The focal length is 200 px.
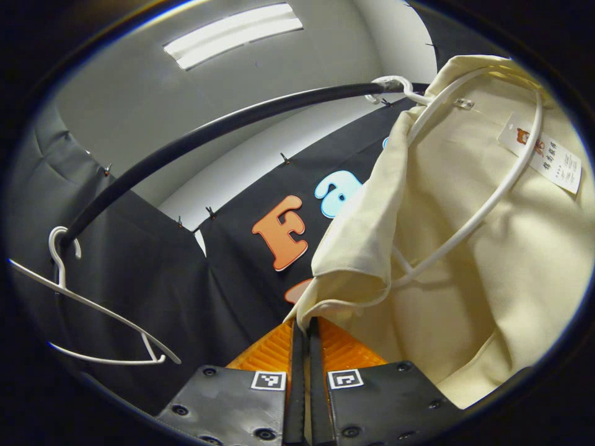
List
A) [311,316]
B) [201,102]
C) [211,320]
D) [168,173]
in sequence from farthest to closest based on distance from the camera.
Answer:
[168,173]
[201,102]
[211,320]
[311,316]

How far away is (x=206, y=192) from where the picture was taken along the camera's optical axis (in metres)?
1.578

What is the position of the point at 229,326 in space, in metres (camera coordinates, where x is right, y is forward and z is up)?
(-0.304, 0.723, -0.514)

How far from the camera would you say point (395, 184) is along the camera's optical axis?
5.24 inches

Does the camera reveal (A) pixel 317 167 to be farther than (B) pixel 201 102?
No

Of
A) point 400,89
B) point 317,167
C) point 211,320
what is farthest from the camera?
point 317,167

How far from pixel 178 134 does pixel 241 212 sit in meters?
1.130

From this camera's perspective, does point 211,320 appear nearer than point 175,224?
Yes

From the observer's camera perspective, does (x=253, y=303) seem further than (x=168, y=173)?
No

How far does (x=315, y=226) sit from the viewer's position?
32.14 inches

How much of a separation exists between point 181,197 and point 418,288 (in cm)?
201.0

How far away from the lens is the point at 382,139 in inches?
30.67

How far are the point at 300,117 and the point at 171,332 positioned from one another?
1999 millimetres

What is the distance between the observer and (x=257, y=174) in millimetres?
1470

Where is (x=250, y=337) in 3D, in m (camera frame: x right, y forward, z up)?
(-0.215, 0.730, -0.576)

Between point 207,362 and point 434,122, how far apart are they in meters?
0.882

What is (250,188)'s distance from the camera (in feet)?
3.524

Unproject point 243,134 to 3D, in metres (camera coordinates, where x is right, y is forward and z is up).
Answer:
(-0.532, 1.710, 0.976)

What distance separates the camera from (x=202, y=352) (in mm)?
498

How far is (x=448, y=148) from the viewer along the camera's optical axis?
13.9 centimetres

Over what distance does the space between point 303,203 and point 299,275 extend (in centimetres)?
35.6

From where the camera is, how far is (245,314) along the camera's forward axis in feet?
2.623

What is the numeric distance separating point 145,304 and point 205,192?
1.324m
